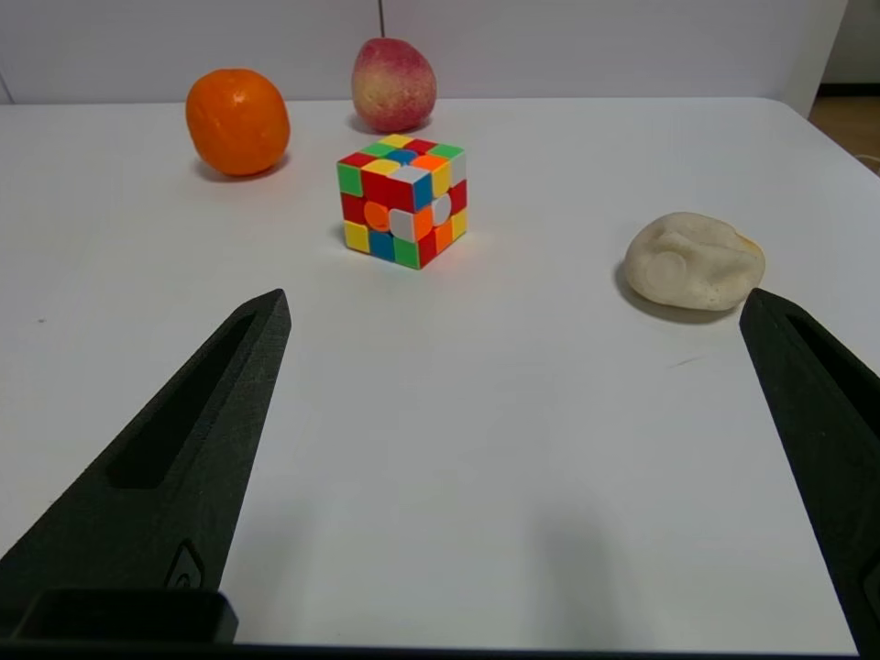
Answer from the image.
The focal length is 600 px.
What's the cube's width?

Approximately 7.5 centimeters

